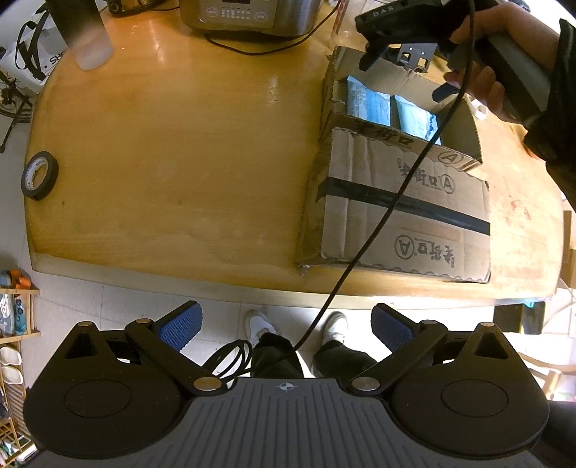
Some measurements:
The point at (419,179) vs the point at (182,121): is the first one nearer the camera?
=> yes
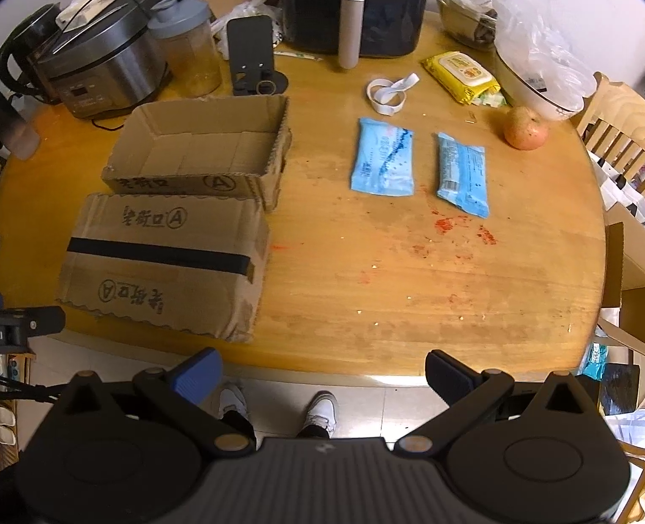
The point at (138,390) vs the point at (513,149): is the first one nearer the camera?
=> yes
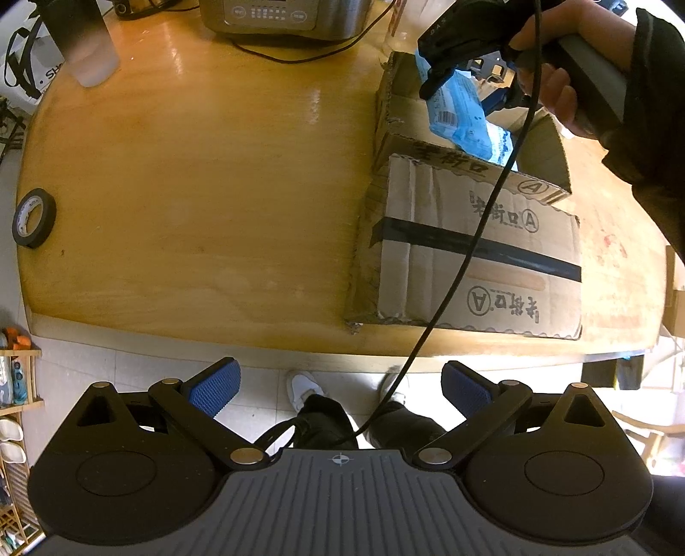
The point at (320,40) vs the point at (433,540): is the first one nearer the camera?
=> no
